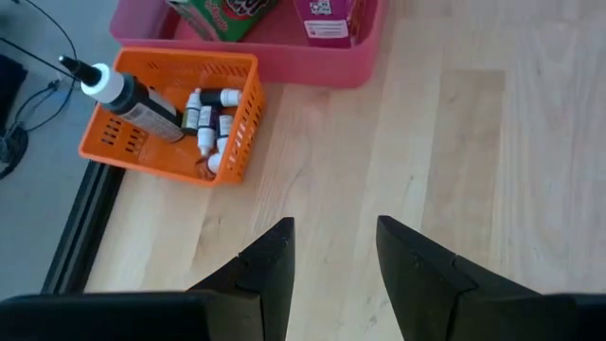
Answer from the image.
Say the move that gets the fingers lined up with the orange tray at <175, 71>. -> Left: 137 millimetres / up: 47 millimetres.
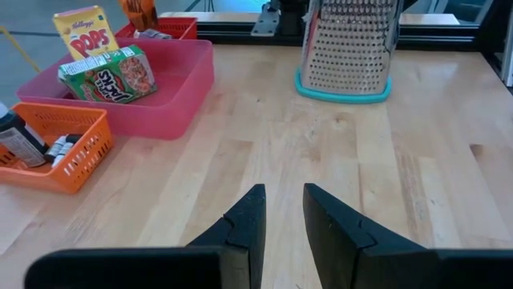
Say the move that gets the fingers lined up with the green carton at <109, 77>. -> Left: 244 millimetres / up: 20 millimetres.
